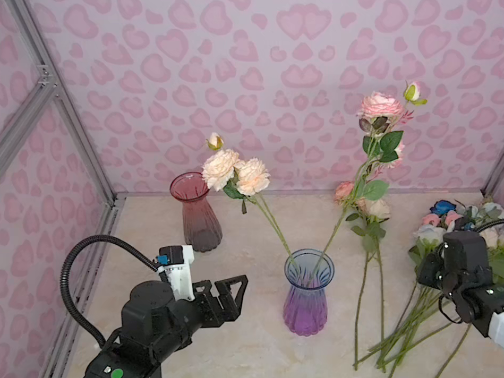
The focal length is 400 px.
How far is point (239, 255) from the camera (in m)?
1.09
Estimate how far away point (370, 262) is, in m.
1.06
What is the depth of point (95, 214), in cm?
120.2
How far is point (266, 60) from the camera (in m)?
0.95
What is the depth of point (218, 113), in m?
1.06
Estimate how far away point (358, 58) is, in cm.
94.9
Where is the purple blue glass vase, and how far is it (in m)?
(310, 271), 0.827 m
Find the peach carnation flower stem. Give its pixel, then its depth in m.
(242, 180), 0.708 m
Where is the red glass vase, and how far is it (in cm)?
(202, 228), 103.5 cm
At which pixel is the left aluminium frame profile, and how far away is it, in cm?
(50, 90), 90.7 cm
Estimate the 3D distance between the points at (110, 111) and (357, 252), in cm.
76.1
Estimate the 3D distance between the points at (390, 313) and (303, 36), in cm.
68.7
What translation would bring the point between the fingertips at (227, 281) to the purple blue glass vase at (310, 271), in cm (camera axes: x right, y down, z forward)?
16.1, -0.7, 9.8
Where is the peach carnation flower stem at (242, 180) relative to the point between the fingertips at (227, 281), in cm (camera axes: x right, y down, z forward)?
3.0, -18.3, -2.1
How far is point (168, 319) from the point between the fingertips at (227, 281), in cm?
19.2
